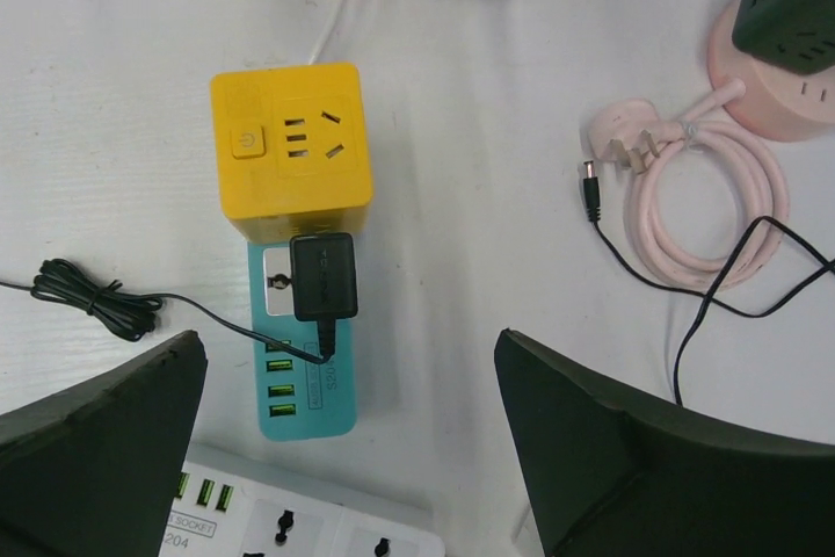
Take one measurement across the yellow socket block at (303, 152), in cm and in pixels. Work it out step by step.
Real size ≈ 5.5 cm
Edges: (217, 161), (367, 146)
Apparent size = √((367 − 217)² + (161 − 146)²) = 151 px
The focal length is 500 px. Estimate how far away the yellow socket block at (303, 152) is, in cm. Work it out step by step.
Depth = focal length × real size ÷ apparent size = 500 × 5.5 ÷ 151 = 18.2 cm
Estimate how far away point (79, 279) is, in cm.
24.6
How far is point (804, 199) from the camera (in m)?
0.306
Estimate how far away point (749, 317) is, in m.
0.295
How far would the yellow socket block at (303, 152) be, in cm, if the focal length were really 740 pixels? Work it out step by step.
Depth = focal length × real size ÷ apparent size = 740 × 5.5 ÷ 151 = 27.0 cm
